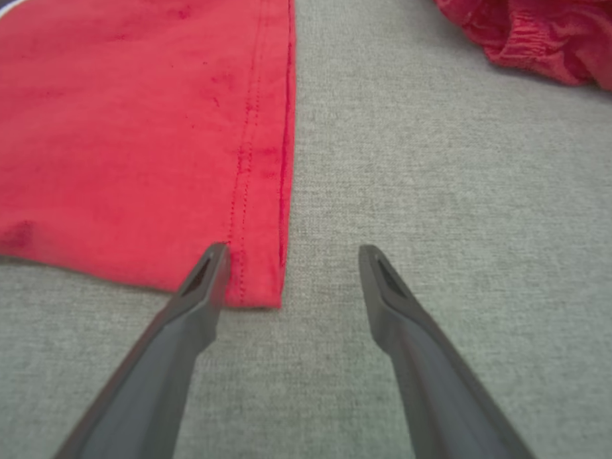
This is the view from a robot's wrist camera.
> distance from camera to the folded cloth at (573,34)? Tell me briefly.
The depth is 16.5 centimeters.
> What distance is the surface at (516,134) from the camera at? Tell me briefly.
Close to 15.7 centimeters.
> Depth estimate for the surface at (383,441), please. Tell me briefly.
Close to 9.1 centimeters.
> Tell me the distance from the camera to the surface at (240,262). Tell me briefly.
The camera is 10.8 centimeters from the surface at (240,262).
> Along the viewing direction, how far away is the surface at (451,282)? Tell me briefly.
It's roughly 11.5 centimeters from the lens.
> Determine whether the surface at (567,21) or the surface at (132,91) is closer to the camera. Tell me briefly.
The surface at (132,91) is nearer.
